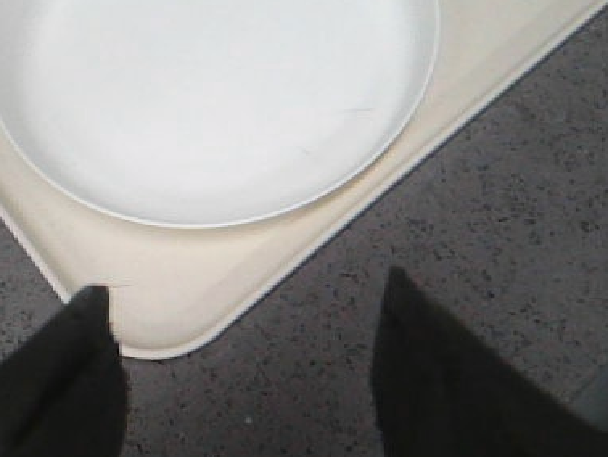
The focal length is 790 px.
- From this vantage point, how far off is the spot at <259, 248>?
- 29.6 cm
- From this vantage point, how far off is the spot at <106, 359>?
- 10.7 cm
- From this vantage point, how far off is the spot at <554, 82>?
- 32.0 cm
